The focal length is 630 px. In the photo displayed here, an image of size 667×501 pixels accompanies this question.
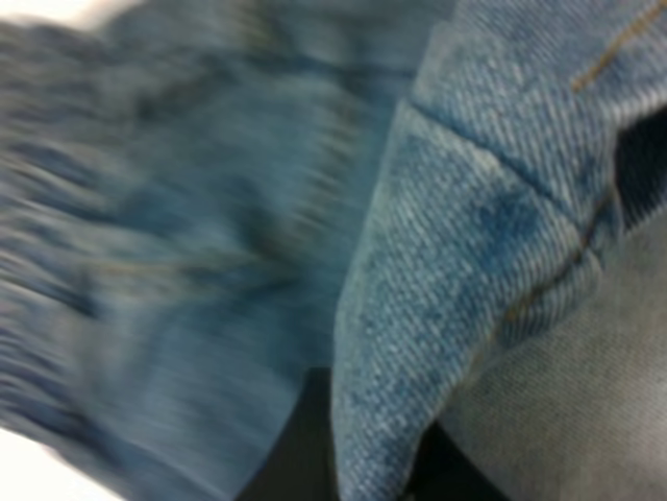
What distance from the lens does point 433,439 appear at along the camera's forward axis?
9.2 cm

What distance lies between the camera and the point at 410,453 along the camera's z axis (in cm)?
8.8

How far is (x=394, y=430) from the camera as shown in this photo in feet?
0.305
